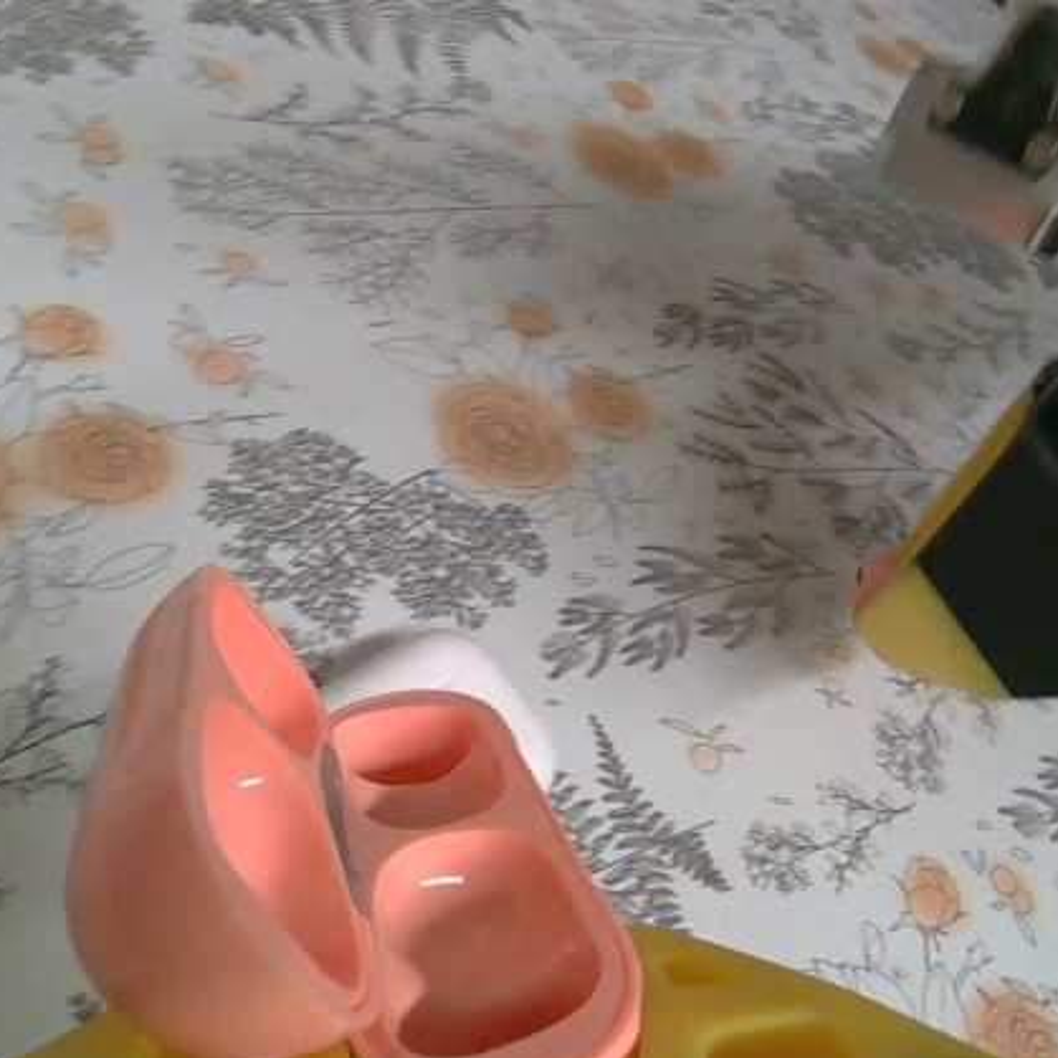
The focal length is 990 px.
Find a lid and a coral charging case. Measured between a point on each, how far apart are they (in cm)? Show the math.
Lid: pixel (221, 930), depth ~ 5.5 cm
Coral charging case: pixel (299, 879), depth ~ 7.0 cm
Offset across the image ~ 0.2 cm
Depth offset = 7.0 - 5.5 = 1.5 cm
Distance = sqrt(offset across the image**2 + depth offset**2) = sqrt(0.2**2 + 1.5**2) = 1.5 cm
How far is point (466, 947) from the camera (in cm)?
7.8
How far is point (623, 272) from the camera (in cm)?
34.3
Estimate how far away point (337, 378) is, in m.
0.27
